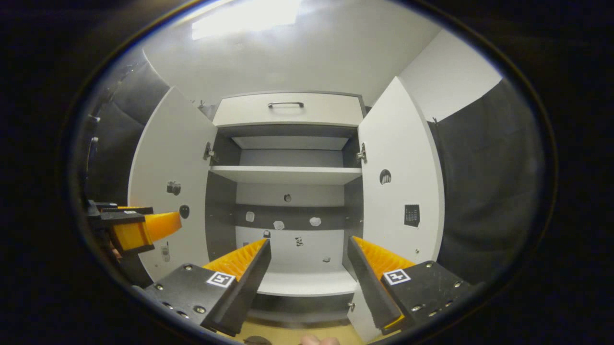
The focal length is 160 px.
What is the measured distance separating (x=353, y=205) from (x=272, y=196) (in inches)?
14.00

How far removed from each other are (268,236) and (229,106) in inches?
24.70

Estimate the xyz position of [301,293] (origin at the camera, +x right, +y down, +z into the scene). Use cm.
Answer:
(-2.3, 43.7, 36.6)

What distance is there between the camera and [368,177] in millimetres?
395

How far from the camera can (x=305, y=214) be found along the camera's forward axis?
2.180 ft

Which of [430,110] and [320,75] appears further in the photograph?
[320,75]

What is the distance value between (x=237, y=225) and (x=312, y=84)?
202.4cm

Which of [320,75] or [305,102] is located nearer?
[305,102]

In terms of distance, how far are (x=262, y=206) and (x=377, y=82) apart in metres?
2.187

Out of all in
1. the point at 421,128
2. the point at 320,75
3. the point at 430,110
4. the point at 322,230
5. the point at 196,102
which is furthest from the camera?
the point at 320,75

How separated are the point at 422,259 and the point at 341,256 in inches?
21.63

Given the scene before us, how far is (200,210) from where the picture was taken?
0.352 meters

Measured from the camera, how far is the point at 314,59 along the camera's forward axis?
1.292 m

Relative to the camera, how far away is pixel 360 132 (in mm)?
446

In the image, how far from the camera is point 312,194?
0.689 metres

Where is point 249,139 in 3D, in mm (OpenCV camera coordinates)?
(-239, -169, 580)

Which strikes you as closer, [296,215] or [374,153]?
[374,153]

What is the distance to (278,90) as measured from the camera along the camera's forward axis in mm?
474

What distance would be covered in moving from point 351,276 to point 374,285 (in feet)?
1.966

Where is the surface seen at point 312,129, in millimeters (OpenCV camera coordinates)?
(12, -171, 476)

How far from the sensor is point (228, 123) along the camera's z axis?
423mm

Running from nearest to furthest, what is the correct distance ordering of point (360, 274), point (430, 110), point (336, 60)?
point (360, 274) → point (430, 110) → point (336, 60)

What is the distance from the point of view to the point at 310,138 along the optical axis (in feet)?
1.873
